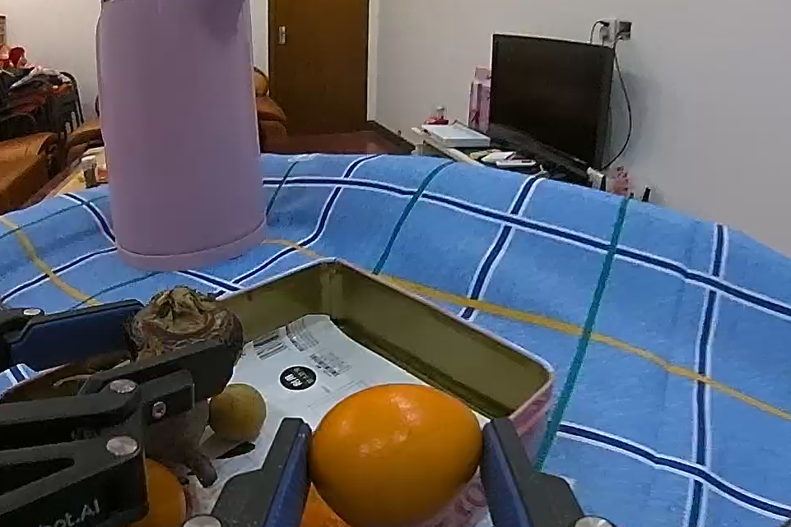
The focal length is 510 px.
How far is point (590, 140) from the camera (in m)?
1.606
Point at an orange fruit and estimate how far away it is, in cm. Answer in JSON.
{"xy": [393, 453], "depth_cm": 10.4}
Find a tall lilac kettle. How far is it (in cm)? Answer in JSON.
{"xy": [174, 34], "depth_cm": 29.0}
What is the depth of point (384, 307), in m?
0.269
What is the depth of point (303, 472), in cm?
10.6
